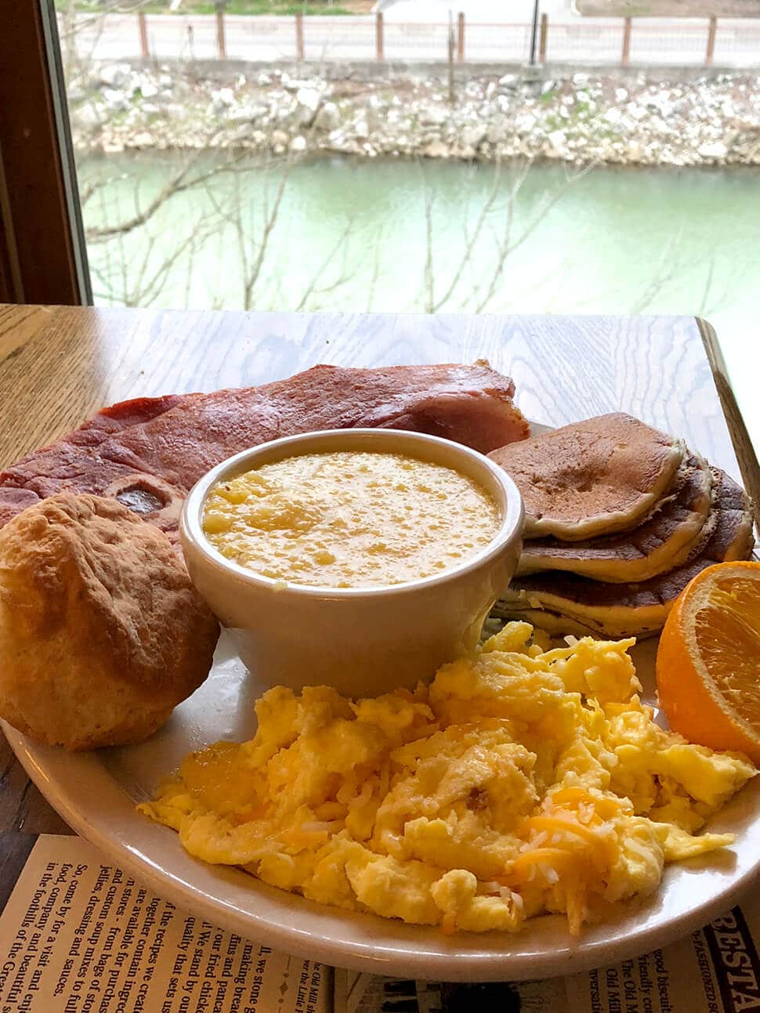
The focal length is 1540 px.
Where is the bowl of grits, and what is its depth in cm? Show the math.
Location: (352, 554)
Opposite edges: (189, 563), (520, 545)
Span in pixels = √((520 − 189)² + (563 − 545)²) = 331 px
Actual span ≈ 10.3 cm
Distance = focal length × actual span / span in pixels = 1540 × 10.3 / 331 = 47.9 cm
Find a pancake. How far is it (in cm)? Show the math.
Location: (591, 475)
Opposite edges: (521, 490), (683, 457)
Span in pixels = √((683 − 521)² + (490 − 457)²) = 165 px
Actual span ≈ 5.9 cm
Distance = focal length × actual span / span in pixels = 1540 × 5.9 / 165 = 55.1 cm
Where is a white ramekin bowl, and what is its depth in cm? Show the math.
Location: (356, 615)
Opposite edges: (210, 602), (517, 560)
Span in pixels = √((517 − 210)² + (602 − 560)²) = 310 px
Actual span ≈ 9.4 cm
Distance = focal length × actual span / span in pixels = 1540 × 9.4 / 310 = 46.7 cm
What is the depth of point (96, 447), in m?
0.599
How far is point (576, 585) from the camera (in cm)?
51.9
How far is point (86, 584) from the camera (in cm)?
44.9
